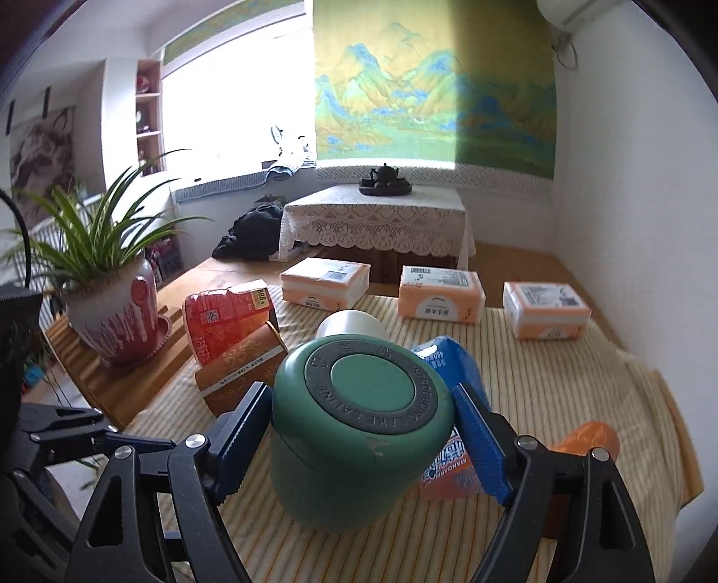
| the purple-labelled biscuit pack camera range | Can't see any purple-labelled biscuit pack |
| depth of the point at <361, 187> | 45.1 in |
